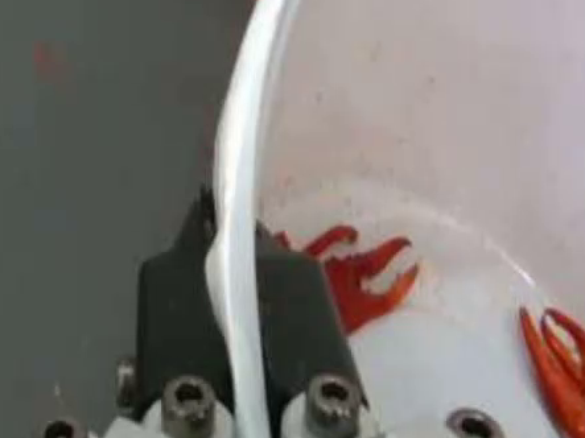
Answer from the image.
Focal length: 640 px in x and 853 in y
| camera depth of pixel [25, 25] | 20.6 centimeters |
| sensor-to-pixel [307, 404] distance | 9.5 centimeters |
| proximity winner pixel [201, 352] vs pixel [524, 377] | pixel [201, 352] |
